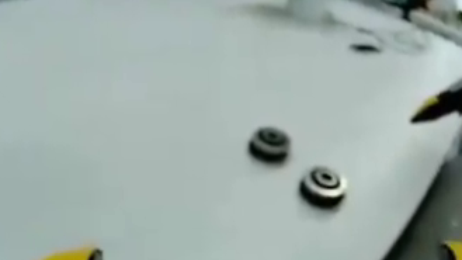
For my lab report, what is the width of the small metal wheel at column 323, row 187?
1.6 inches
